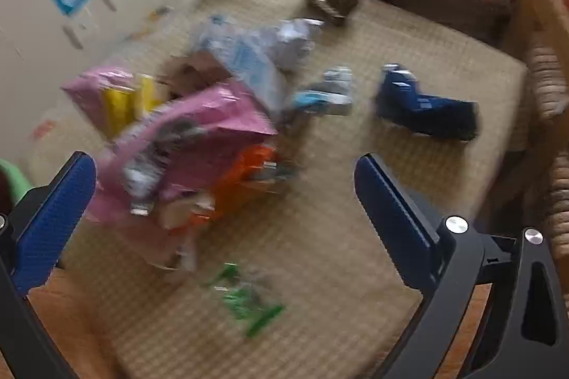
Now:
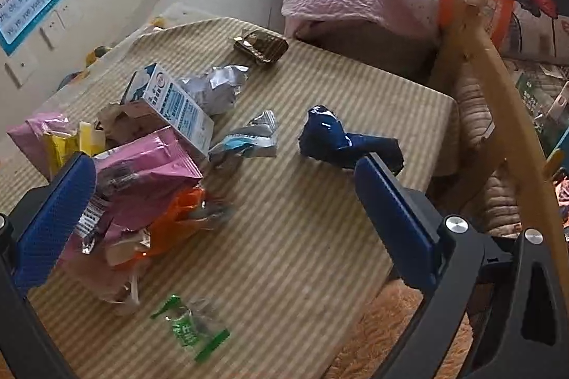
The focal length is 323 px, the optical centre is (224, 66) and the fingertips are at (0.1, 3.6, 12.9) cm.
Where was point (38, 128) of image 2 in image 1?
[96, 82]
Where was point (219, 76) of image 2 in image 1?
[291, 30]
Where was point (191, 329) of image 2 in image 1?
[245, 301]
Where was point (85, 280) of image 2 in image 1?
[135, 244]
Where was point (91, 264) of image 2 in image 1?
[143, 227]
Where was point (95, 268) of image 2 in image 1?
[147, 231]
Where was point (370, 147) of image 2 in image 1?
[448, 110]
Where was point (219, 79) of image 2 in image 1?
[291, 33]
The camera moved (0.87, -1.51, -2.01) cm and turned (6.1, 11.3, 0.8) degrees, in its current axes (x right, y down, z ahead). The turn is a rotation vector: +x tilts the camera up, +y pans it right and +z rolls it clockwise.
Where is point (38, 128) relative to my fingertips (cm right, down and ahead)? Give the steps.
In image 1: (96, 82)
Lens distortion: too large to triangulate
Depth ≈ 28.7 cm
Right of the camera ≈ -19.2 cm
Down from the camera ≈ 6.3 cm
From the fingertips = (right, down, depth) - fingertips = (-19.2, 6.3, 28.7) - (0.1, 3.6, 12.9) = (-19.3, 2.7, 15.8) cm
Between the fingers? no
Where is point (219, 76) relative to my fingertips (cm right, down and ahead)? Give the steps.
In image 1: (291, 30)
Lens distortion: too large to triangulate
Depth ≈ 39.6 cm
Right of the camera = (x - centre x) · depth / focal length = (219 - 224) · 39.6 / 323 = -0.6 cm
Down from the camera = (y - centre y) · depth / focal length = (76 - 66) · 39.6 / 323 = 1.2 cm
From the fingertips = (right, down, depth) - fingertips = (-0.6, 1.2, 39.6) - (0.1, 3.6, 12.9) = (-0.7, -2.4, 26.7) cm
Between the fingers? no
